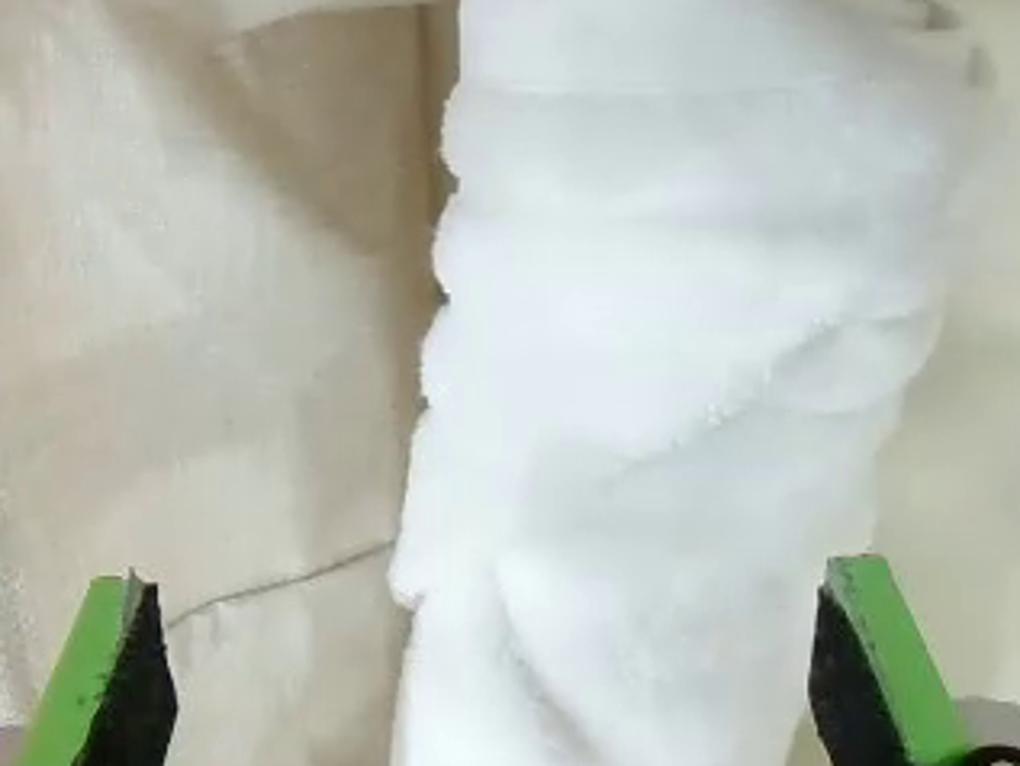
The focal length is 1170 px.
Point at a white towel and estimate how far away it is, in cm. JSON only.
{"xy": [670, 416], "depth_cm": 16.4}
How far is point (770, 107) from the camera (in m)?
0.145
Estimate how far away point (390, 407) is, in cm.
24.8
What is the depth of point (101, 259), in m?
0.181
